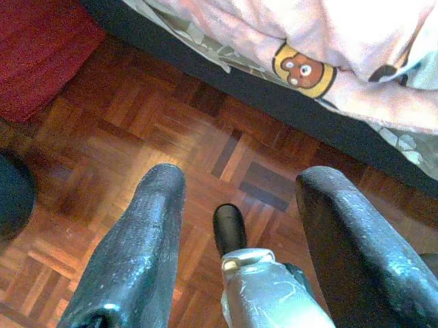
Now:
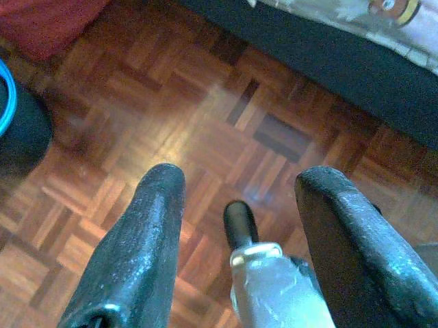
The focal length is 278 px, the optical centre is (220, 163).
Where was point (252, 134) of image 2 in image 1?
[238, 185]
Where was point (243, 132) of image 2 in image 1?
[229, 183]
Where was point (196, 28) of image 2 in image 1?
[175, 80]
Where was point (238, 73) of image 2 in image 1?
[220, 124]
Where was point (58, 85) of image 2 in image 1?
[39, 147]
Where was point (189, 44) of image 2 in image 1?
[169, 97]
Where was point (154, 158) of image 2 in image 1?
hidden
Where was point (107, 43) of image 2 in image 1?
[87, 101]
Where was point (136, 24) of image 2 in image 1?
[115, 80]
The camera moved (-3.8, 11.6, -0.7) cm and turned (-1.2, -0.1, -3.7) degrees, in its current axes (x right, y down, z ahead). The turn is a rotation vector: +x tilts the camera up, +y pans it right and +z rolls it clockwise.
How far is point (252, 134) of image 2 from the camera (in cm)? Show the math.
In image 1: (238, 185)
Lens distortion: small
Corrected for the turn = (238, 185) rotated by (1.2, 0.1, 3.7) degrees = (237, 180)
Disparity in y = 180 − 134 = 46 px
Pixels from centre = 180 − 163 = 17 px
Depth = (focal length × move down − pixels from centre × move ahead) ÷ disparity = (278 × 11.6 − 17 × (-0.7)) ÷ 46 = (3224.8 − (-11.9)) ÷ 46 = 3236.7 ÷ 46 = 70.4 cm
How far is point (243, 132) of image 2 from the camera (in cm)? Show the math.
In image 1: (229, 183)
Lens distortion: small
Corrected for the turn = (229, 183) rotated by (1.2, 0.1, 3.7) degrees = (228, 178)
Disparity in y = 178 − 132 = 46 px
Pixels from centre = 178 − 163 = 15 px
Depth = (focal length × move down − pixels from centre × move ahead) ÷ disparity = (278 × 11.6 − 15 × (-0.7)) ÷ 46 = (3224.8 − (-10.5)) ÷ 46 = 3235.3 ÷ 46 = 70.3 cm
